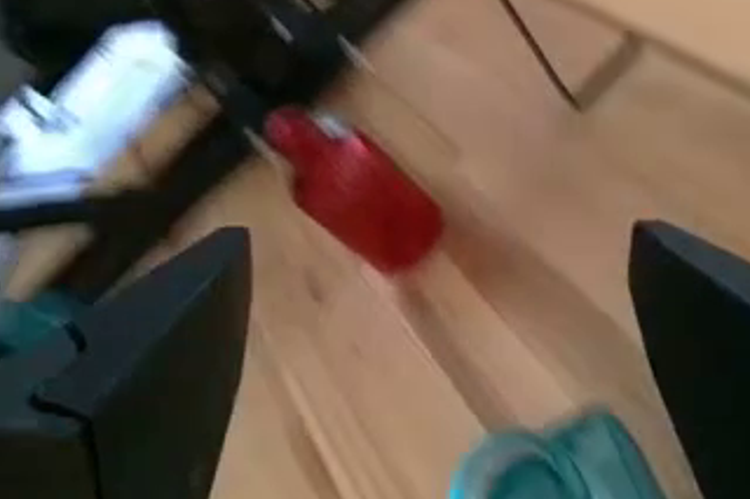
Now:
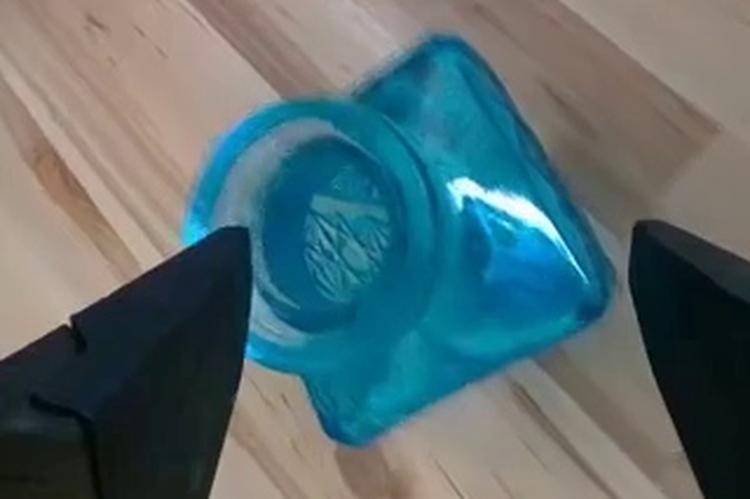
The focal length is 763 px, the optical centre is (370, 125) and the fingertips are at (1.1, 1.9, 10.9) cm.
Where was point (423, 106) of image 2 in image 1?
[587, 449]
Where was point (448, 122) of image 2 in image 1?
[602, 464]
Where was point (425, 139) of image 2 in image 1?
[588, 468]
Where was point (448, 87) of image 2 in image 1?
[604, 443]
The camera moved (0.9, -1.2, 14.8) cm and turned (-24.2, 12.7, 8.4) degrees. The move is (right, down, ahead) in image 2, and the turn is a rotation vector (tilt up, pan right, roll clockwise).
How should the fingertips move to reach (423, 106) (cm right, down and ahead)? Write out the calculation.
Match in image 1: (587, 449)
Lens distortion: small, but the parallax is too slight for a reliable depth
Depth by eye ≈ 15.3 cm
Right of the camera = (x - centre x) * depth / focal length = (423 - 370) * 15.3 / 763 = 1.1 cm
Down from the camera = (y - centre y) * depth / focal length = (106 - 125) * 15.3 / 763 = -0.4 cm
From the fingertips = (right, down, depth) - fingertips = (1.1, -0.4, 15.3) - (1.1, 1.9, 10.9) = (0.0, -2.3, 4.4) cm
Between the fingers? no
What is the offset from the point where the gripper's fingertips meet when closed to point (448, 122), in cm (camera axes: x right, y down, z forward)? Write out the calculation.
Match in image 1: (602, 464)
Lens distortion: small, but the parallax is too slight for a reliable depth
Depth by eye ≈ 15.2 cm
Right of the camera = (x - centre x) * depth / focal length = (448 - 370) * 15.2 / 763 = 1.6 cm
Down from the camera = (y - centre y) * depth / focal length = (122 - 125) * 15.2 / 763 = -0.1 cm
From the fingertips = (right, down, depth) - fingertips = (1.6, -0.1, 15.2) - (1.1, 1.9, 10.9) = (0.5, -2.0, 4.3) cm
Between the fingers? no
